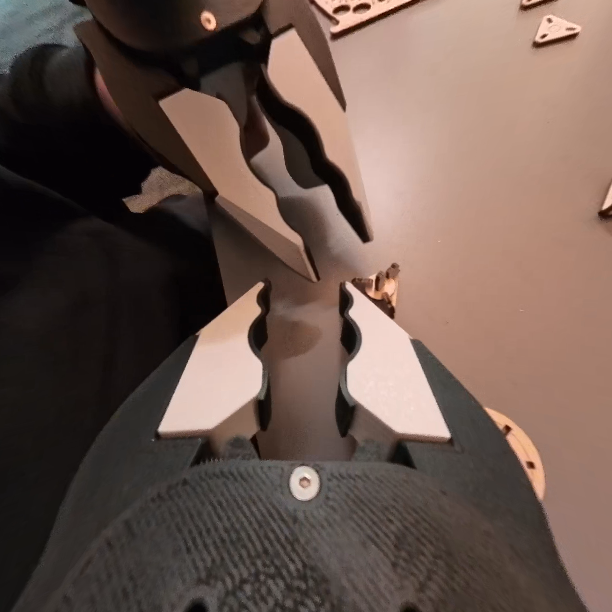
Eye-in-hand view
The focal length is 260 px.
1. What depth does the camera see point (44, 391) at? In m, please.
Roughly 0.129 m from the viewpoint.
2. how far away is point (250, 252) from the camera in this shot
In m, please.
That's 0.190 m.
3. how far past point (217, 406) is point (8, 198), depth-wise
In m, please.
About 0.098 m further away.
